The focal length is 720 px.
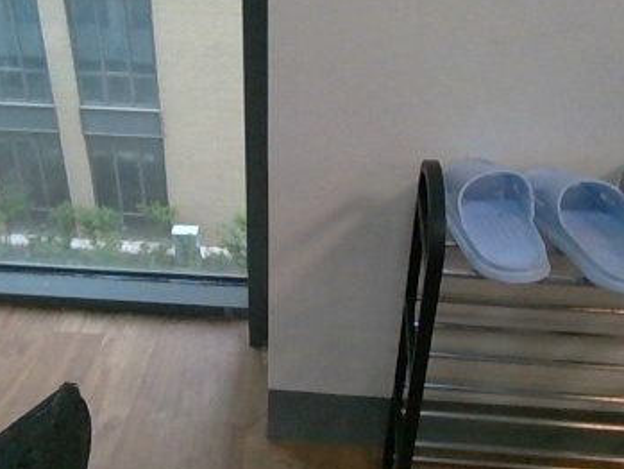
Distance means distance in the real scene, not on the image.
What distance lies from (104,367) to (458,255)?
75.4 cm

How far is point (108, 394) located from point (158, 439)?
152 mm

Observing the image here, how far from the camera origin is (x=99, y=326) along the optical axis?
1.420 m

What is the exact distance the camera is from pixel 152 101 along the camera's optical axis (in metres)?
1.404

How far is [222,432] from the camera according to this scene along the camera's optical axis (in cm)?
115.0

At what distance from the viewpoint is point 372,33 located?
0.835 meters

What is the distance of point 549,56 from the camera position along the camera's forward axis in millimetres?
828

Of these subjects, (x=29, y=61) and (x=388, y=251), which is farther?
(x=29, y=61)

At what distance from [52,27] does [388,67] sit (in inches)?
31.33

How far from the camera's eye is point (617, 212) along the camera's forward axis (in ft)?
2.498

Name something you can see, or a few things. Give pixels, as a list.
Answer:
- rack (408, 360)

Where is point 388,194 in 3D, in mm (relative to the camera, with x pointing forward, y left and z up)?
(930, -99, 52)

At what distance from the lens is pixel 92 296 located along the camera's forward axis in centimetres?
150.9

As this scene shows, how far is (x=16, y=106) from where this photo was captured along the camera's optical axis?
4.788 feet

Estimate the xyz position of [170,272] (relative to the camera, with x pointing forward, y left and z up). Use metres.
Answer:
(1.576, 0.312, -0.086)

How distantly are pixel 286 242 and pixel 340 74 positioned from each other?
0.250 meters

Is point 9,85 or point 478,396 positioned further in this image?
point 9,85
